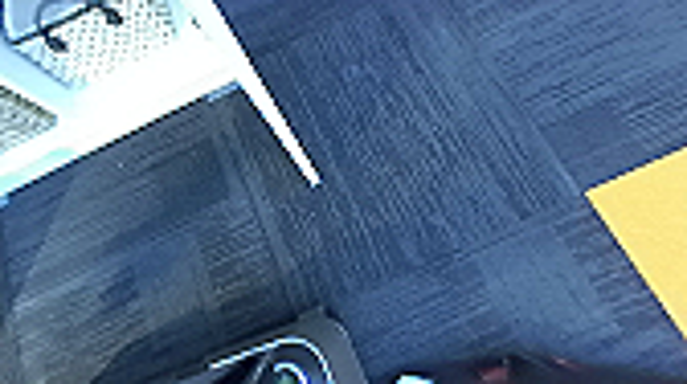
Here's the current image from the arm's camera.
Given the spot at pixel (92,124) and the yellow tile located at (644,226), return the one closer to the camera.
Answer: the yellow tile located at (644,226)
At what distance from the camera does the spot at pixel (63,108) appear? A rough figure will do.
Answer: 32 inches
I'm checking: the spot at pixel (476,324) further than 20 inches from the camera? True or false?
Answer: true
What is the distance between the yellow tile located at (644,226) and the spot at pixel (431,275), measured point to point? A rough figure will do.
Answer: 16 inches
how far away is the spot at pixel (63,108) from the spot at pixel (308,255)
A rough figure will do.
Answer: 26 inches
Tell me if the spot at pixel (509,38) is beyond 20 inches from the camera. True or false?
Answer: true
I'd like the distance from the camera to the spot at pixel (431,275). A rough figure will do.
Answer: 28 inches
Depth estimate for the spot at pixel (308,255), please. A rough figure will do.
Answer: 30 inches
